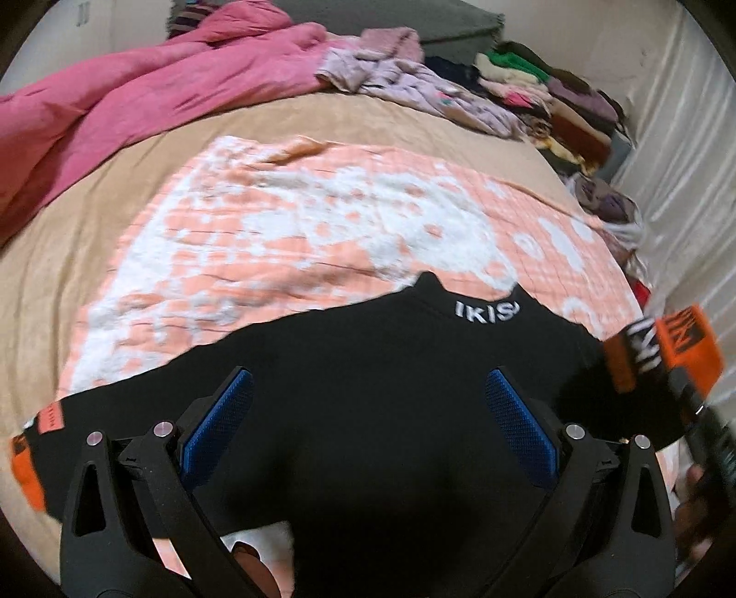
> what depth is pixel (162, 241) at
26.3 cm
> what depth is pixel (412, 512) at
16.3 cm
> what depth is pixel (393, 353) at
23.8 cm
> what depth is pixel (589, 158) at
120.4 cm
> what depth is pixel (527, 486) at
18.3 cm
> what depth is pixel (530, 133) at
116.4 cm
